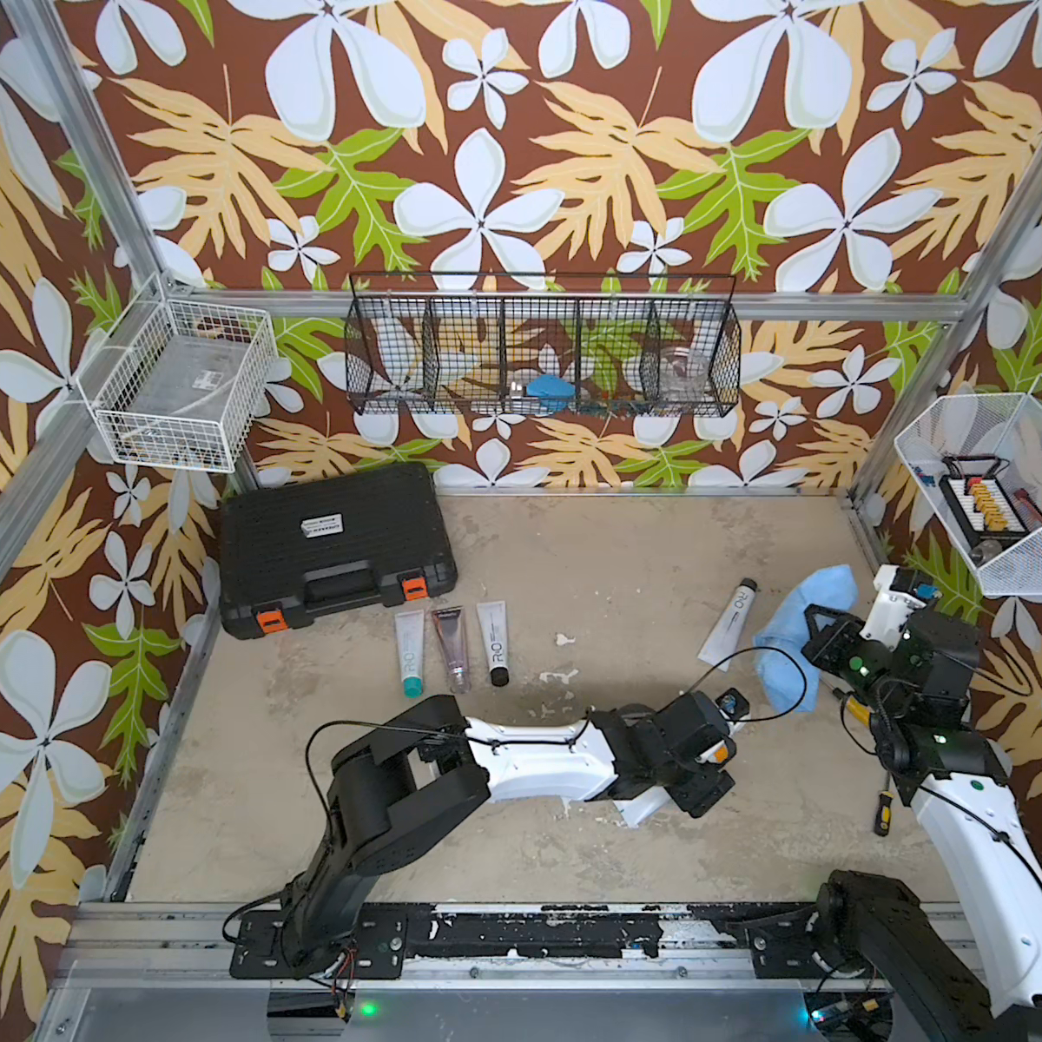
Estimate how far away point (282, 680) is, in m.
0.982
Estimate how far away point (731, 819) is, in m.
0.852
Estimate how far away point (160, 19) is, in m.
0.704
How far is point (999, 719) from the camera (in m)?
0.908
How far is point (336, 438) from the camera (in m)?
1.185
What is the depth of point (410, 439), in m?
1.185
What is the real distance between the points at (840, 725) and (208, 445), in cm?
82.1
